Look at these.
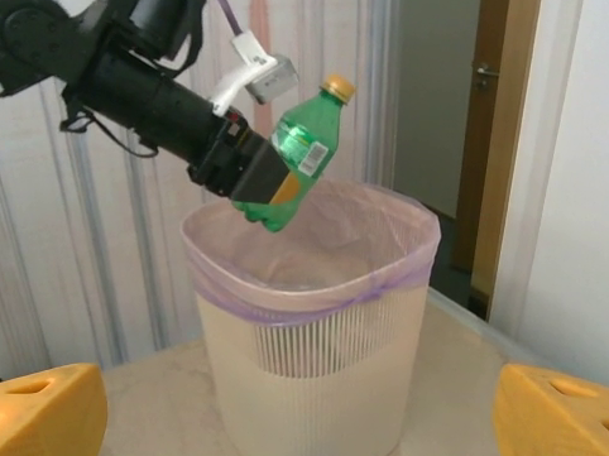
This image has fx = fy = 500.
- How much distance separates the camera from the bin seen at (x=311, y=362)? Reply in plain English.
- The distance between the lens and the bin seen at (x=311, y=362) is 0.478 metres.
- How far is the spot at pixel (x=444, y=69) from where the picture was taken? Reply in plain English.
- The spot at pixel (x=444, y=69) appears at a camera distance of 2.698 metres.
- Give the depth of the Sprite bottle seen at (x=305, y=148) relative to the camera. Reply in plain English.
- The Sprite bottle seen at (x=305, y=148) has a depth from the camera of 0.432 metres.
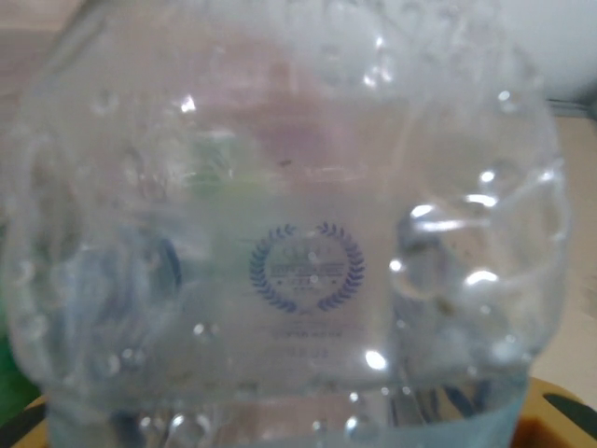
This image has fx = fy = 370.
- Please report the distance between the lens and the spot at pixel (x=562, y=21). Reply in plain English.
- Looking through the camera, the spot at pixel (x=562, y=21) is about 0.636 metres away.
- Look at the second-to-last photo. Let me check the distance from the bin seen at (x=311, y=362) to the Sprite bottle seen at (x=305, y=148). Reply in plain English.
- Going straight from the bin seen at (x=311, y=362) to the Sprite bottle seen at (x=305, y=148) covers 0.203 metres.
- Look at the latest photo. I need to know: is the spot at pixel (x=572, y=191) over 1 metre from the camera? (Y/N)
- N.
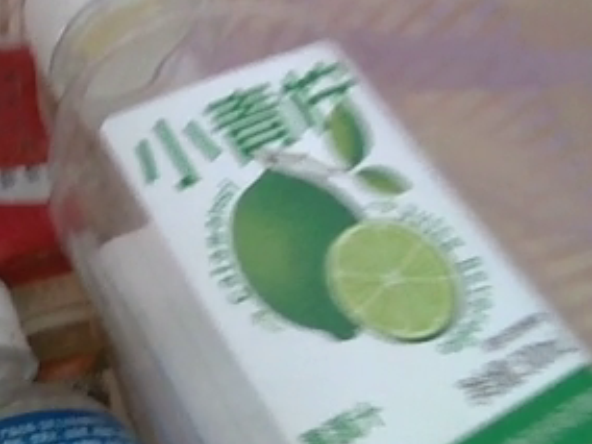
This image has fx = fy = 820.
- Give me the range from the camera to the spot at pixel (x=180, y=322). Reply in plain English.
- The depth at the spot at pixel (x=180, y=322) is 0.130 metres.
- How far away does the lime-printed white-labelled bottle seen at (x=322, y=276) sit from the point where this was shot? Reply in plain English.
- The photo places the lime-printed white-labelled bottle seen at (x=322, y=276) at a depth of 0.137 metres.
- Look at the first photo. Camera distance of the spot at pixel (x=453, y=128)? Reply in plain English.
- Along the camera's viewing axis, the spot at pixel (x=453, y=128) is 2.741 metres out.
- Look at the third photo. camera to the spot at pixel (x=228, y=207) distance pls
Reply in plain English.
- The distance from the camera to the spot at pixel (x=228, y=207) comes out to 0.140 metres.
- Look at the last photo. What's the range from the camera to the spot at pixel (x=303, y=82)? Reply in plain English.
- The depth at the spot at pixel (x=303, y=82) is 0.156 metres.
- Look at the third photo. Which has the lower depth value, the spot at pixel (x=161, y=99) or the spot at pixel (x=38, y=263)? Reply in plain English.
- Out of the spot at pixel (x=161, y=99) and the spot at pixel (x=38, y=263), closest to the camera is the spot at pixel (x=161, y=99).
